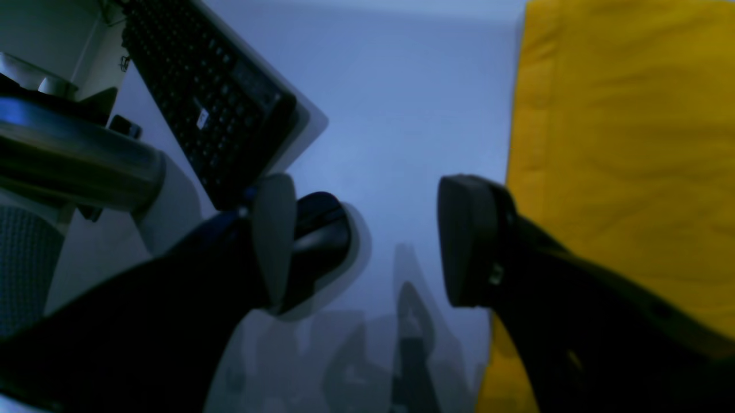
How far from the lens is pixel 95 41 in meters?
3.108

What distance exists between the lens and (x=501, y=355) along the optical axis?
162 mm

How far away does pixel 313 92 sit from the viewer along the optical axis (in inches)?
11.73

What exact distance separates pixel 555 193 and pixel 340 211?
0.448ft

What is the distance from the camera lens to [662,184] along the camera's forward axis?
0.151 meters

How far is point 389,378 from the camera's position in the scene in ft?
0.642

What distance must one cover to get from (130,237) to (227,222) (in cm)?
40.1

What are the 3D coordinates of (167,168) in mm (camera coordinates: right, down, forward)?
(-253, -50, 381)

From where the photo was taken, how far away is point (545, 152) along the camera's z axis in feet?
0.589

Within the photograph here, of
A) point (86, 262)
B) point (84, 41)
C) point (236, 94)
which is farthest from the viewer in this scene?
point (84, 41)

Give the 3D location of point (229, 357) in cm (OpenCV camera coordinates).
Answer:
(-12.6, 12.8, 27.0)

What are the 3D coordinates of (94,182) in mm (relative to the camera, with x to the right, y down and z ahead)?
(-296, -30, 327)

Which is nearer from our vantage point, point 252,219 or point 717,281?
point 252,219

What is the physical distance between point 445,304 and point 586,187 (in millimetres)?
101

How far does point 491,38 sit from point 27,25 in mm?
4353

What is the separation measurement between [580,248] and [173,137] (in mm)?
441

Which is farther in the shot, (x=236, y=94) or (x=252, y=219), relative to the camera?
(x=236, y=94)

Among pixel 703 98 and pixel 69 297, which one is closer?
pixel 703 98

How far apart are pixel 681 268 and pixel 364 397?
0.185 metres

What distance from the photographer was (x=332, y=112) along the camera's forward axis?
0.279 m

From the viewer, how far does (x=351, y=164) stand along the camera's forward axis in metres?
0.253

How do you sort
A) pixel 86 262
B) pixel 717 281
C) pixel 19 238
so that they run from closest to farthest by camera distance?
pixel 717 281, pixel 86 262, pixel 19 238

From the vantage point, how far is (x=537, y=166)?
0.589ft
